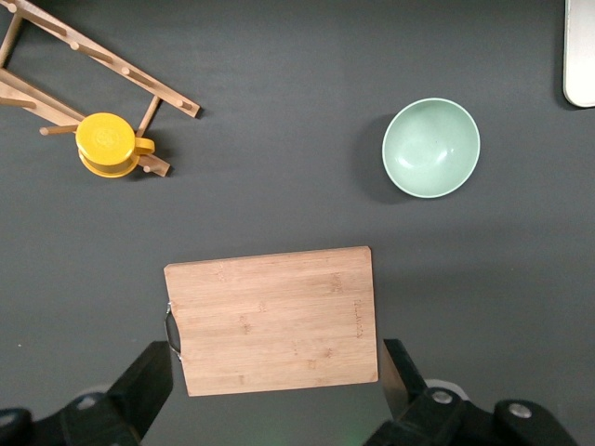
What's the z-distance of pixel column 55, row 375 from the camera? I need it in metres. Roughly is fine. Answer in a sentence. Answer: Pixel column 55, row 375 appears at a camera distance of 0.63 metres.
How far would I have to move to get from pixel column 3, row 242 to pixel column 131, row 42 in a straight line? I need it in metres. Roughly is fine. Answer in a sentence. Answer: The actual distance between pixel column 3, row 242 and pixel column 131, row 42 is close to 0.38 metres.
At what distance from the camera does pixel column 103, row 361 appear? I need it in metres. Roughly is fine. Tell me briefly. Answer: Pixel column 103, row 361 sits 0.62 metres from the camera.
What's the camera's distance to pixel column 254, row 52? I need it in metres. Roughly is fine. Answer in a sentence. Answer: Along the camera's viewing axis, pixel column 254, row 52 is 0.52 metres out.
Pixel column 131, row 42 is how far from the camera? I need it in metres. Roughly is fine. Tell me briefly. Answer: Pixel column 131, row 42 sits 0.52 metres from the camera.
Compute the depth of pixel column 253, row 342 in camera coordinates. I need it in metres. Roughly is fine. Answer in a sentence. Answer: Along the camera's viewing axis, pixel column 253, row 342 is 0.60 metres out.
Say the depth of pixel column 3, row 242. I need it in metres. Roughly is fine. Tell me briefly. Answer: The depth of pixel column 3, row 242 is 0.58 metres.
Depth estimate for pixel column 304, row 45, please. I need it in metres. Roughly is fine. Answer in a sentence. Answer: The range from the camera to pixel column 304, row 45 is 0.52 metres.
